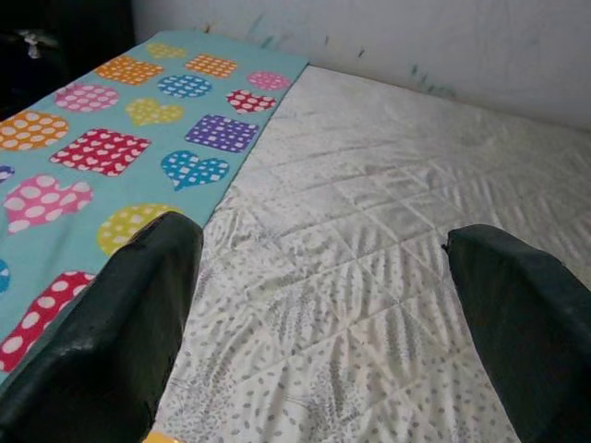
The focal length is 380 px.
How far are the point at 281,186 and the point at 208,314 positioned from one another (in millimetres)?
310

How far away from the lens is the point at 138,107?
2.799 ft

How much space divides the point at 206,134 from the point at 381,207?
0.406 meters

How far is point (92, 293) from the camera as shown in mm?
62

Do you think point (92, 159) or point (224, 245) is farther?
point (92, 159)

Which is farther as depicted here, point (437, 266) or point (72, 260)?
point (437, 266)

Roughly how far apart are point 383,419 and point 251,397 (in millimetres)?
150

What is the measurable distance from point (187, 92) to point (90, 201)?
444 millimetres

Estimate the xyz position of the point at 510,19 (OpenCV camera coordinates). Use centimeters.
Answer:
(62.0, -59.1, 111.2)

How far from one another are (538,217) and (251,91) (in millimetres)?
745

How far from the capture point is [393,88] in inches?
48.44

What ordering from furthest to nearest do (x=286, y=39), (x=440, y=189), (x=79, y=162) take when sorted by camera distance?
(x=286, y=39), (x=440, y=189), (x=79, y=162)

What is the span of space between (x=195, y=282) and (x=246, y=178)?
2.118ft

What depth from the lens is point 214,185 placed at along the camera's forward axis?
69.8 cm

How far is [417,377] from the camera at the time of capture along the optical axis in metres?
0.472

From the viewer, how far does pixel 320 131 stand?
3.026 ft

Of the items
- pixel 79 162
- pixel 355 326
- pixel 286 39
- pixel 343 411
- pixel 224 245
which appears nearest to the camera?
pixel 343 411

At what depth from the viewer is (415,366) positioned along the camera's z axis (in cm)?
48.3

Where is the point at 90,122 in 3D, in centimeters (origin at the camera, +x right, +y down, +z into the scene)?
(-43.0, -20.5, 78.1)

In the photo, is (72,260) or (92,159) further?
(92,159)

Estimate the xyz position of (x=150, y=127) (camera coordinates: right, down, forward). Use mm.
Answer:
(-314, -198, 803)

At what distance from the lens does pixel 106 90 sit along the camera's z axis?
883 millimetres

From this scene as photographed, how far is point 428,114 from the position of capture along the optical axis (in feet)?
3.662
